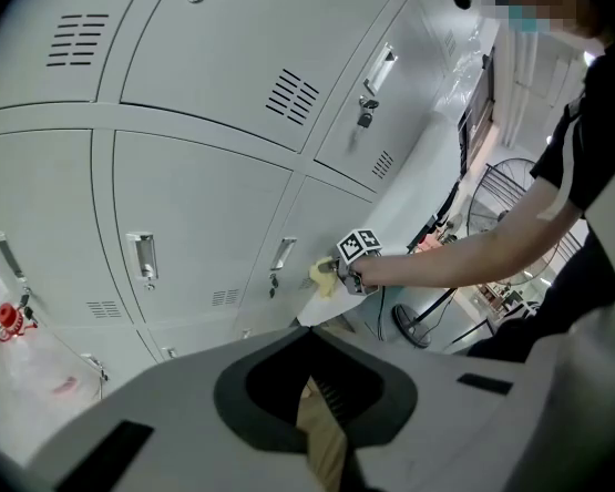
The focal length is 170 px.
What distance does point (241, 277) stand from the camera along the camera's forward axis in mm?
385

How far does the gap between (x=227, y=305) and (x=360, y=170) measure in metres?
0.49

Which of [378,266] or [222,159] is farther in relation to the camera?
[378,266]

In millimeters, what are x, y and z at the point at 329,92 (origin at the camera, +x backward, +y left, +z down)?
(-206, -35, -240)

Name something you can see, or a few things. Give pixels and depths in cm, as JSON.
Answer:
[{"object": "lockers", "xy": [192, 196], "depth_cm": 21.0}]

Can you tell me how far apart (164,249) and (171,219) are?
0.06m

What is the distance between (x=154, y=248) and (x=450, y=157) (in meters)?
0.87

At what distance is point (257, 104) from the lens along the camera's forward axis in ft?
0.58

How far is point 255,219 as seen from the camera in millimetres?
301

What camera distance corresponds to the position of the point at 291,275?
503mm

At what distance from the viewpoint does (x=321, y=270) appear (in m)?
0.51

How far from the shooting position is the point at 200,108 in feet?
0.47

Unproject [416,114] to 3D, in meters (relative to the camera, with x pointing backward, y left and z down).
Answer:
(-0.321, -0.280, -0.339)

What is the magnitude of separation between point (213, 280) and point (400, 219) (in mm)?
610

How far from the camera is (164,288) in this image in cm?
27.4

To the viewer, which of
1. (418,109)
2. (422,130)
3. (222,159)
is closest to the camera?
(222,159)

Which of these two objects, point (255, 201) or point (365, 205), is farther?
point (365, 205)

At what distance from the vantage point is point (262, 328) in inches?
26.21
